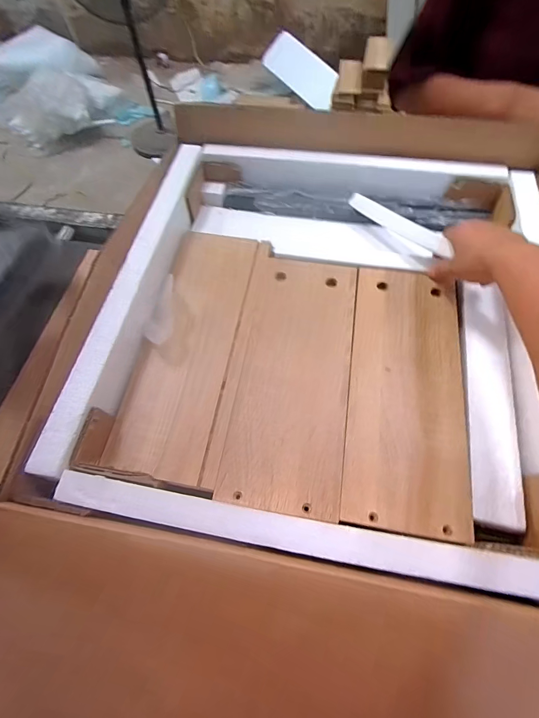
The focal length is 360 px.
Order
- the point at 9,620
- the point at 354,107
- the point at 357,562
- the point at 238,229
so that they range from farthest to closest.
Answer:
the point at 354,107
the point at 238,229
the point at 9,620
the point at 357,562

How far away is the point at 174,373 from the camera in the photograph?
1.288 feet

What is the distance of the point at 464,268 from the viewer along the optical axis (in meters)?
0.364

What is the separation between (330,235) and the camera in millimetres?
486

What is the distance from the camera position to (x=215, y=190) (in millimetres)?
514

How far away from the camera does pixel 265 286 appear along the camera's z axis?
1.480 ft

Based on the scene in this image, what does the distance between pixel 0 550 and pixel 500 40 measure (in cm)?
86.9

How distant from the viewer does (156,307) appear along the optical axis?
0.423 meters

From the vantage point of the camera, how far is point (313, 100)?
232.2cm

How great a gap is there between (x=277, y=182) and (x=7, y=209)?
0.710 metres

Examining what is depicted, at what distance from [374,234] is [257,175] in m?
0.192

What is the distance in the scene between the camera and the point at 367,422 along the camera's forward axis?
1.192 ft

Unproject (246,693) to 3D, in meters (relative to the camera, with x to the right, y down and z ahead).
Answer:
(-0.017, 0.248, 0.266)

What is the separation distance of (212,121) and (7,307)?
0.400 meters

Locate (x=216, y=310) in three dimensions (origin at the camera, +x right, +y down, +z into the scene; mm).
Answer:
(-65, -59, 434)

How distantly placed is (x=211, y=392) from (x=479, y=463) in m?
0.273

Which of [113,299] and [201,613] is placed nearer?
[201,613]

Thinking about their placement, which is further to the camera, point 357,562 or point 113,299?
point 113,299

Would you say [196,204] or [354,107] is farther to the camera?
[354,107]

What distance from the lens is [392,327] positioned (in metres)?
0.416

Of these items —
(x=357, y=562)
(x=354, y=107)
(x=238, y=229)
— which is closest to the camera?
(x=357, y=562)

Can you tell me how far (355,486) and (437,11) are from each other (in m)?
0.683

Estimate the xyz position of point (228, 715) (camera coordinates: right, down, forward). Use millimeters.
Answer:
(-31, 270, 272)
